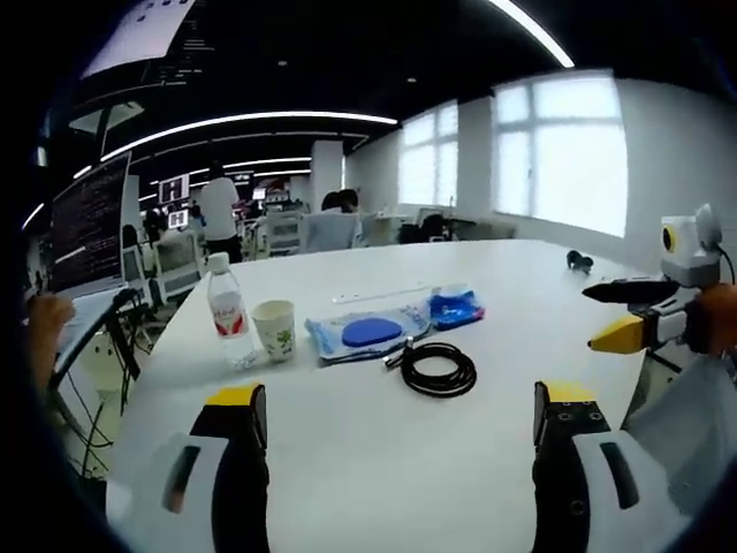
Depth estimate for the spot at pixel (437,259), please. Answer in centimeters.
It's roughly 98.7 cm from the lens.
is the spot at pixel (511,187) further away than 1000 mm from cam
yes
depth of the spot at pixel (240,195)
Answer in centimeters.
The camera is 262.4 cm from the spot at pixel (240,195).
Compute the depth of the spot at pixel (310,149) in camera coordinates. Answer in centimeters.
Approximately 540.5 cm.
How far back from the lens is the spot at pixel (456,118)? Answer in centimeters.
Looks like 296.6 cm.
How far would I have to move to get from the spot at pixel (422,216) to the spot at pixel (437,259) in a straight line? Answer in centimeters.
roughly 233.5 cm
